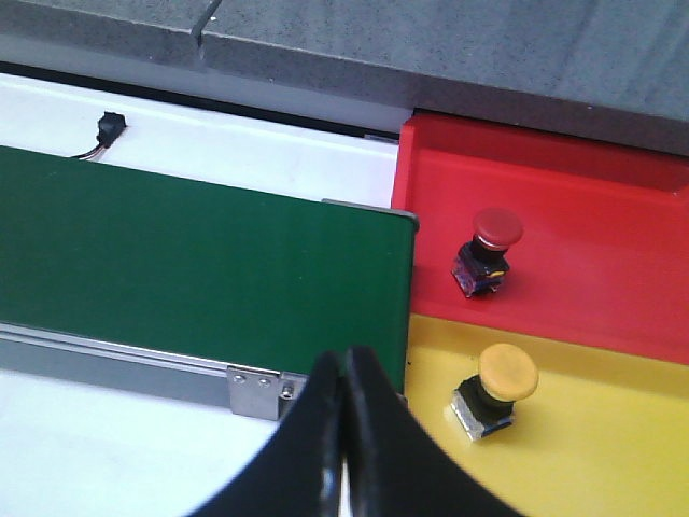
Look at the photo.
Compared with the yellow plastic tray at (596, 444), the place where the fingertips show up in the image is higher.
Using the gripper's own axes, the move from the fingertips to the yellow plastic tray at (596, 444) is 0.181 meters right, 0.200 meters down and 0.217 meters forward.
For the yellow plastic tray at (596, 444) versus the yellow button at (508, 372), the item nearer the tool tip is the yellow button.
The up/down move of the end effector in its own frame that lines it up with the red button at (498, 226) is 0.059 meters down.
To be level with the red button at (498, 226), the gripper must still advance 0.293 meters.
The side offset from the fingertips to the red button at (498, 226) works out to 0.117 meters right.
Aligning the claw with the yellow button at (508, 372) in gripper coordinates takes 0.101 meters right and 0.121 meters down.
